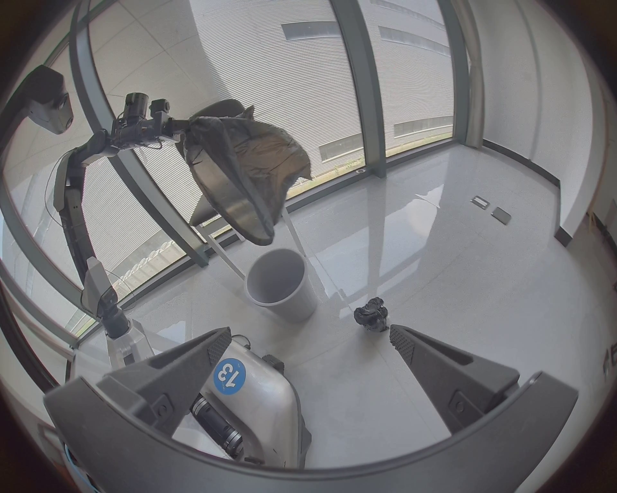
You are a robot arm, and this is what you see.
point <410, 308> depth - 55.6cm
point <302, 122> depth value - 90.4cm
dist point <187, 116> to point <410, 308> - 137.9cm
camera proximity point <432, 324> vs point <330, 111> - Point <432, 324>
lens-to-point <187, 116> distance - 60.0cm
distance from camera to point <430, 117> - 116.9cm
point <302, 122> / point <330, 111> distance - 21.1cm
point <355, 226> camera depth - 92.7cm
